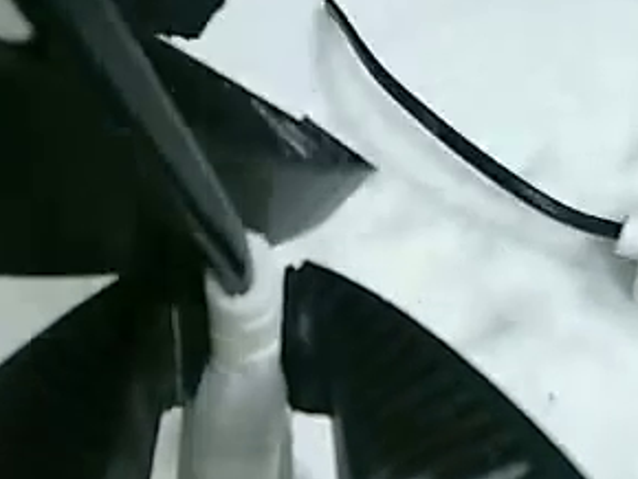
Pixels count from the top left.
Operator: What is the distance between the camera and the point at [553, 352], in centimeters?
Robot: About 26.1 centimeters.
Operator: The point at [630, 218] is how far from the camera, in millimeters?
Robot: About 265 millimeters.
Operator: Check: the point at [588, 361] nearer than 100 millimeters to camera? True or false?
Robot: False.
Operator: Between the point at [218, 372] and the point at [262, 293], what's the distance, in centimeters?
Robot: About 1.3 centimeters.
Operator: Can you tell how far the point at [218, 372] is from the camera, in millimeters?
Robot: About 133 millimeters.
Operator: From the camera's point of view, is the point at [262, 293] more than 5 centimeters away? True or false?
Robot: True.
